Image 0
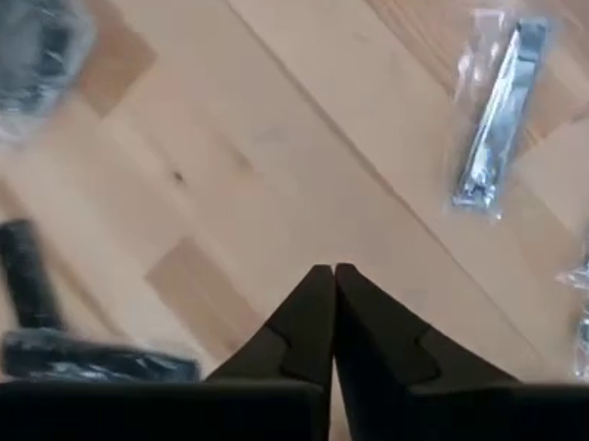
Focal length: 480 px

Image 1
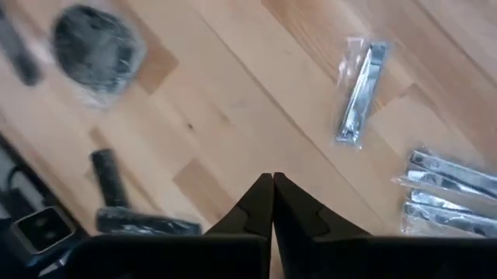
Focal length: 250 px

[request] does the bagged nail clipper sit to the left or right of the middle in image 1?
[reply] Right
